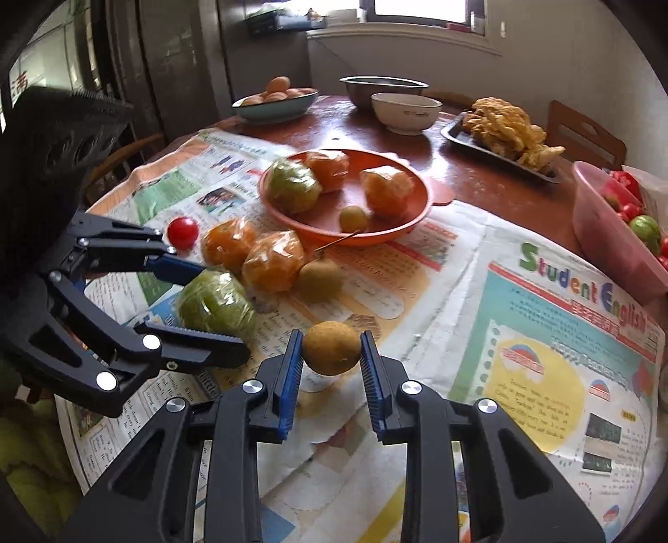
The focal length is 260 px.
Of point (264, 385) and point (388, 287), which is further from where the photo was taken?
point (388, 287)

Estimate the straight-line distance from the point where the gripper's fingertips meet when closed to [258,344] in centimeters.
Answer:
4.6

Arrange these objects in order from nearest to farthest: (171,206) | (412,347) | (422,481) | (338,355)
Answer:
(422,481) < (338,355) < (412,347) < (171,206)

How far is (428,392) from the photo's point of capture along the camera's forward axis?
7.5 cm

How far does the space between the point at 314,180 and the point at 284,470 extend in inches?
7.95

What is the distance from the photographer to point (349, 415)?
113mm

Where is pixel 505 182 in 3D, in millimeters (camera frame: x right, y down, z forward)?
(227, -122, 261)

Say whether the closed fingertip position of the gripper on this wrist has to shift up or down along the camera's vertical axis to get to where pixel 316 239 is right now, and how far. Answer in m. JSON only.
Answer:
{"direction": "up", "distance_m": 0.061}

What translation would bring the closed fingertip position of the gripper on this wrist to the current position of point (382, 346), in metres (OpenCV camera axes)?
(0.028, 0.003, 0.009)

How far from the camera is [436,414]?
64 mm

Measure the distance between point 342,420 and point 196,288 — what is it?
102 millimetres

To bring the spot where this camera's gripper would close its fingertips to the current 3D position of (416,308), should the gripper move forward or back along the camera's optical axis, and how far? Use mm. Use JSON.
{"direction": "forward", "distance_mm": 23}

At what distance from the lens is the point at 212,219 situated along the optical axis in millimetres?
227

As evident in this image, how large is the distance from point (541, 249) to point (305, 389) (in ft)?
0.727

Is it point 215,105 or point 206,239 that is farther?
point 215,105

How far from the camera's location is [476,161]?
297 mm

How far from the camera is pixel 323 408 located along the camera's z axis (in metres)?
0.116

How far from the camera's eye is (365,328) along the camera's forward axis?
0.478 ft

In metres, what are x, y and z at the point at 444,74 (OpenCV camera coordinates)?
(0.507, -0.900, 0.793)

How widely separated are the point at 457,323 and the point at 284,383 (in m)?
0.112

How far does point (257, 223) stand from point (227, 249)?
6.5 cm

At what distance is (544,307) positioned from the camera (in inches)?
5.57

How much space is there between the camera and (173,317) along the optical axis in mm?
156

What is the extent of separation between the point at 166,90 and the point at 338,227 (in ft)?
3.824

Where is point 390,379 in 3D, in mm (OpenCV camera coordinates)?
(22, 38, 87)

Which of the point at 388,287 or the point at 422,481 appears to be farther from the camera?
the point at 388,287

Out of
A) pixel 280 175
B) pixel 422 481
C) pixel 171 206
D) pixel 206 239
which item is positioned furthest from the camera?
pixel 171 206
